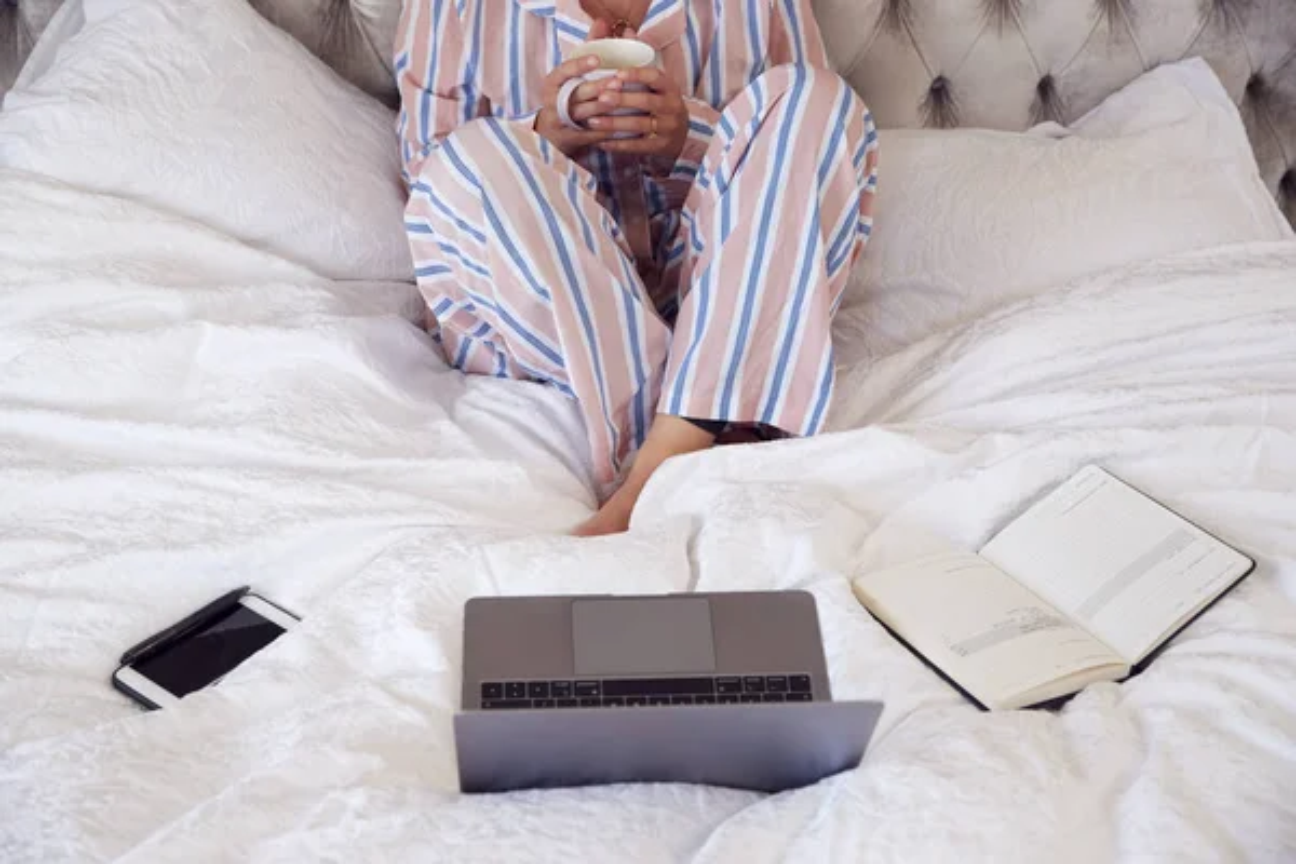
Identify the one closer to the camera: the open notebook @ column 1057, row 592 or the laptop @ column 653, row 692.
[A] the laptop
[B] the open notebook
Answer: [A] the laptop
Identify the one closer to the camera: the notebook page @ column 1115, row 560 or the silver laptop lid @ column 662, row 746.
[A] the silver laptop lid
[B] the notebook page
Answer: [A] the silver laptop lid
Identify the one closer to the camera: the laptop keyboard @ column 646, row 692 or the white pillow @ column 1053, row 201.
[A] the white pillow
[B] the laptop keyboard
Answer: [B] the laptop keyboard
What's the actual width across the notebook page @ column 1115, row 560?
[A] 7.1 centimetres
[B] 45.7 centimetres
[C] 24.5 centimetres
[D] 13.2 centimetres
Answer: [D] 13.2 centimetres
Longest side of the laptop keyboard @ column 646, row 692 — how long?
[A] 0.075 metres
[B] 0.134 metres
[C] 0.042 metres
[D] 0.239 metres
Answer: [D] 0.239 metres
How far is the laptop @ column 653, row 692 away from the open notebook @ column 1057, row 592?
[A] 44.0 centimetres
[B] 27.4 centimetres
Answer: [A] 44.0 centimetres
